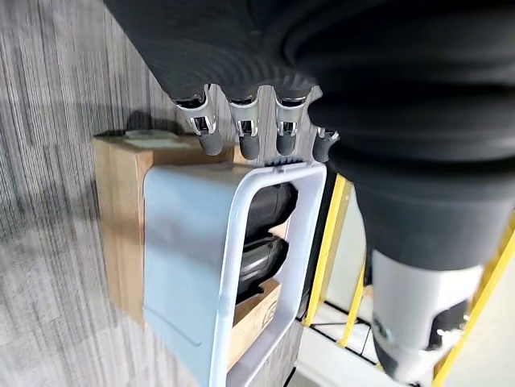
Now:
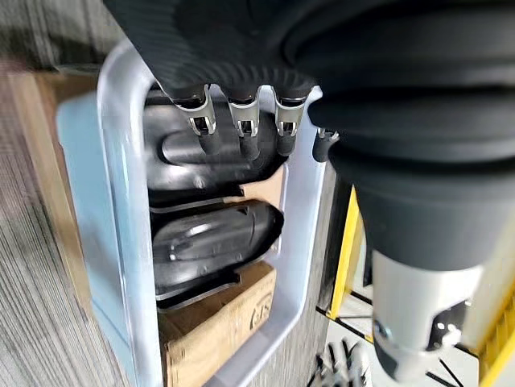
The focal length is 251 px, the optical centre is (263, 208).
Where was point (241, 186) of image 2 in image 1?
[269, 230]
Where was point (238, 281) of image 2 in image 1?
[262, 292]
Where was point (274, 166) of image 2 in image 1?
[286, 212]
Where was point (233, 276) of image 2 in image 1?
[258, 289]
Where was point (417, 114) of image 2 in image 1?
on the gripper
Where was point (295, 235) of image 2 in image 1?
[295, 258]
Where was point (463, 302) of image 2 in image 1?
on the gripper
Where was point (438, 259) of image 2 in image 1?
on the gripper
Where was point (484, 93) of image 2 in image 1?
on the gripper
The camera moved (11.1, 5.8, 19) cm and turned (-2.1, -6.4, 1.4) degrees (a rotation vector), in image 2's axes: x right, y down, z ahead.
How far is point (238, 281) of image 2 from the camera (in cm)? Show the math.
Same point in image 1: (262, 292)
Lens distortion: small
Corrected for the turn = (262, 292) rotated by (2.1, 6.4, -1.4) degrees = (292, 282)
Disparity in x = 292 - 238 = 54 px
Pixels from centre = 292 - 263 = 29 px
Depth = (focal length * move right - pixels from centre * move ahead) / disparity = (251 * 11.1 - 29 * 19) / 54 = (2786.1 - 551) / 54 = 2235.1 / 54 = 41.4 cm
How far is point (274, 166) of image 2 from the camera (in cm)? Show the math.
Same point in image 1: (286, 212)
Lens distortion: small
Corrected for the turn = (286, 212) rotated by (2.1, 6.4, -1.4) degrees = (315, 202)
Disparity in x = 315 - 274 = 41 px
Pixels from centre = 315 - 263 = 52 px
Depth = (focal length * move right - pixels from centre * move ahead) / disparity = (251 * 11.1 - 52 * 19) / 41 = (2786.1 - 988) / 41 = 1798.1 / 41 = 43.9 cm
